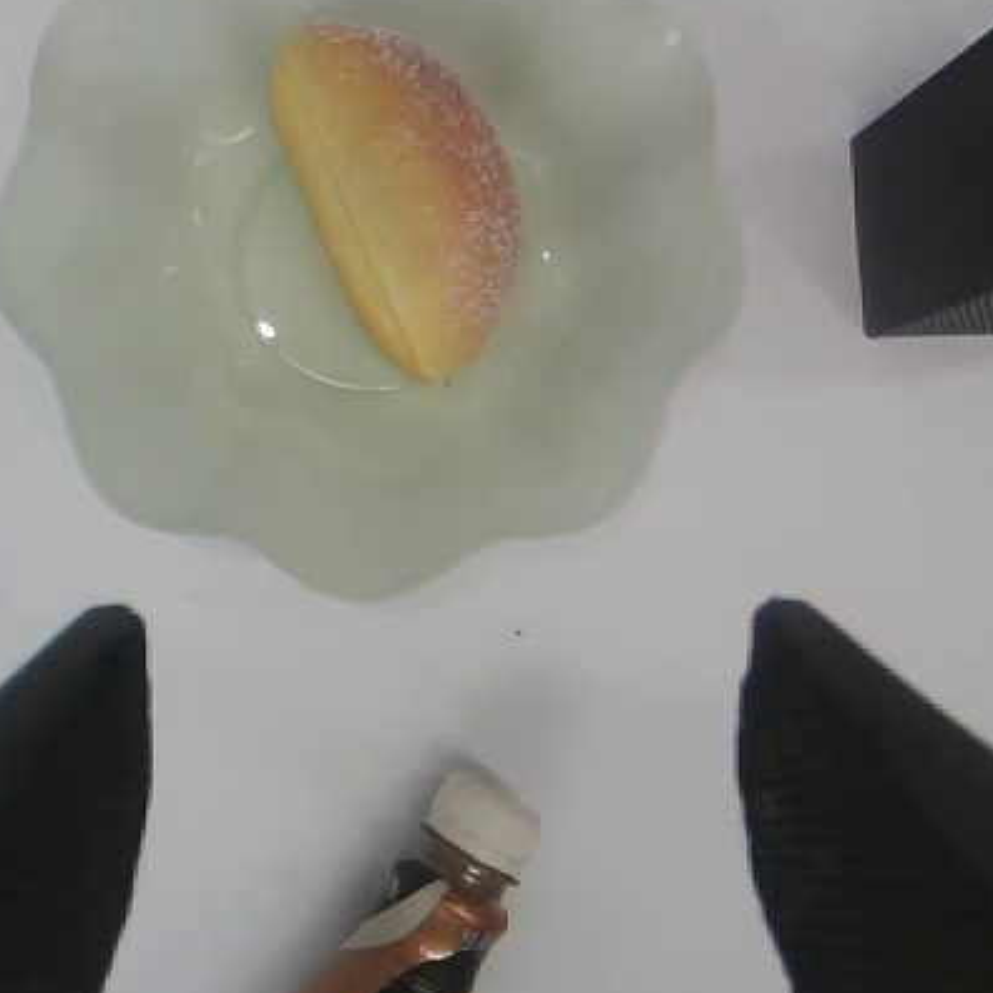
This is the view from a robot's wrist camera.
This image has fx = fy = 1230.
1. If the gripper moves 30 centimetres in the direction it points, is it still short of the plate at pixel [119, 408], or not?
No.
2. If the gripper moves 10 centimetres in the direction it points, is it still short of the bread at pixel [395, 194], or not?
Yes.
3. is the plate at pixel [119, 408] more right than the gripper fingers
No.
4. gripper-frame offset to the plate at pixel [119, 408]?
9.2 centimetres left, then 6.9 centimetres down, then 23.4 centimetres forward.
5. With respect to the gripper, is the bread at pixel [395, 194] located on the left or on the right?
Left.
